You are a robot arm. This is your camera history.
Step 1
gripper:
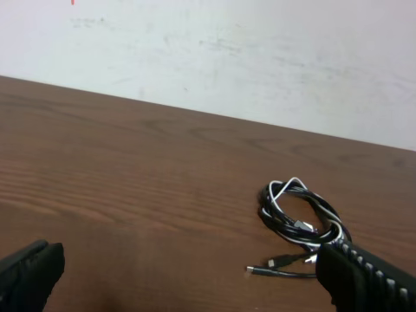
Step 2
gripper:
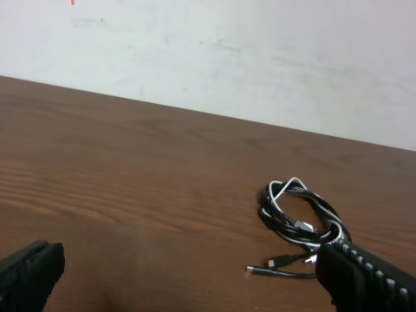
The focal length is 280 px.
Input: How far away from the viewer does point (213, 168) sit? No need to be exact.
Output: About 44 cm
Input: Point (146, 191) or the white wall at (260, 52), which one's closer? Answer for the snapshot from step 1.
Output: Point (146, 191)
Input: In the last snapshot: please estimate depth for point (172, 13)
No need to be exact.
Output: About 51 cm
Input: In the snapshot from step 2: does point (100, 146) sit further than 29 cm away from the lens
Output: Yep
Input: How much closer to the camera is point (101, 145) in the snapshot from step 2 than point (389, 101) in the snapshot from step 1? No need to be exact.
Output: 20 cm
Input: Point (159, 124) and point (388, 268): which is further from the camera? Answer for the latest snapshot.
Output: Point (159, 124)
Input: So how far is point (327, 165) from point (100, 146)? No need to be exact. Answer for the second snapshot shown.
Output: About 41 cm
